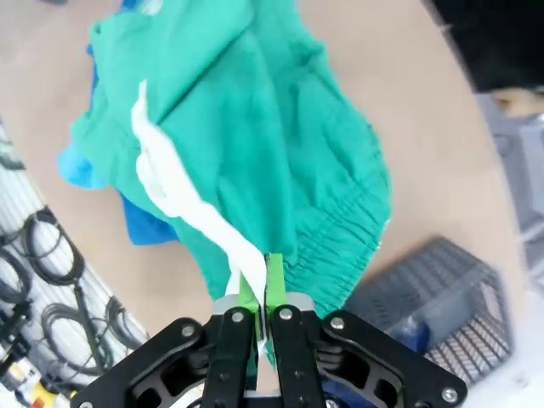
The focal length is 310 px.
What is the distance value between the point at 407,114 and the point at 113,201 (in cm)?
40.2

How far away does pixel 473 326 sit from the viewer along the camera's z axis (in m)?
0.43

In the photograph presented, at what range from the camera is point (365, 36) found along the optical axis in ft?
1.04

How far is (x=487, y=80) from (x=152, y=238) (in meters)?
0.62

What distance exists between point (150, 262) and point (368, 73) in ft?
1.25

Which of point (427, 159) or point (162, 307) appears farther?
point (162, 307)

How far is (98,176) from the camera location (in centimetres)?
33.3

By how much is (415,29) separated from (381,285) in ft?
1.10

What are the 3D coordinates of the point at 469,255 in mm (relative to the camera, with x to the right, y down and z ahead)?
(231, 51, 312)

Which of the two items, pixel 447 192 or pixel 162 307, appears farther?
pixel 162 307

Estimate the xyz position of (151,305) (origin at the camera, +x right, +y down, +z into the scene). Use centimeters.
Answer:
(-18.5, 14.3, 43.5)

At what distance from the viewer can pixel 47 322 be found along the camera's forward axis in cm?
62.3

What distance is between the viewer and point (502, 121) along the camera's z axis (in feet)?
3.86

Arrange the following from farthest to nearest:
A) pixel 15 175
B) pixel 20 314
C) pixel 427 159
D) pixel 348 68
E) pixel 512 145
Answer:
pixel 512 145 > pixel 20 314 > pixel 15 175 > pixel 427 159 > pixel 348 68

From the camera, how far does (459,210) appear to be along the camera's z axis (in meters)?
0.39

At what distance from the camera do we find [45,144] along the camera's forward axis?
1.190 ft

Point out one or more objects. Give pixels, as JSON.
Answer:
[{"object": "white drawstring", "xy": [183, 200]}]

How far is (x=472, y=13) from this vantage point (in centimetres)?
34.1
